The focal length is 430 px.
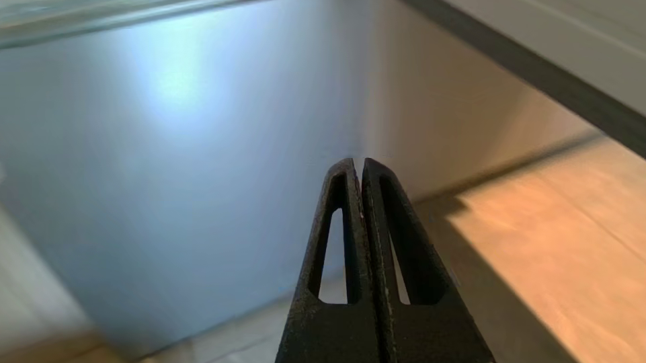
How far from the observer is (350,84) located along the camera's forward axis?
77.0 centimetres

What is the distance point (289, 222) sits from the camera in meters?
0.93

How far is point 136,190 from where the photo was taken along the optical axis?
0.71 m

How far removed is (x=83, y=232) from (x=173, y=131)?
23.4 cm

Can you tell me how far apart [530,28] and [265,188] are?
1.866 ft

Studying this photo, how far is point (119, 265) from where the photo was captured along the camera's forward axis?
798 mm

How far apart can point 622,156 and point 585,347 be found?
31.36 inches

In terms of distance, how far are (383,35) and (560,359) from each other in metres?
0.84

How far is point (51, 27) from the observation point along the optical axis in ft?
1.25

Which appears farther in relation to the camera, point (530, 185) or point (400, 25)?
point (530, 185)

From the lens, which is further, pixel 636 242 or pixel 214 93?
pixel 636 242

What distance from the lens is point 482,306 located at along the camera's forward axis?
3.657 ft

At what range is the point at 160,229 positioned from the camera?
2.575 ft

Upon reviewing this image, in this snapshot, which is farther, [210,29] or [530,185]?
[530,185]

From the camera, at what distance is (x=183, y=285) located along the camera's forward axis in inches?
35.90

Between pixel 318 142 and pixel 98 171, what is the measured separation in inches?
14.66

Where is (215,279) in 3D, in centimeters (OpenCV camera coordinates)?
(-23.4, 21.0, 94.4)

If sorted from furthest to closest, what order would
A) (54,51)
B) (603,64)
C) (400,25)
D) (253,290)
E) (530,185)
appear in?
(530,185), (253,290), (400,25), (54,51), (603,64)

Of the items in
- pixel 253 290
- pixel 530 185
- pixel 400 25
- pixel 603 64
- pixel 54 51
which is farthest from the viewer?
pixel 530 185

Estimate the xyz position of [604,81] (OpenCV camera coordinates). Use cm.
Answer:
(20.6, -7.3, 32.1)

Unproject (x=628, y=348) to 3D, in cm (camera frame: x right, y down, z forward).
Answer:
(71.9, 39.5, 102.6)

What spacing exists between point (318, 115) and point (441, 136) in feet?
1.40

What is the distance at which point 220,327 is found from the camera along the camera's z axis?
1084 millimetres
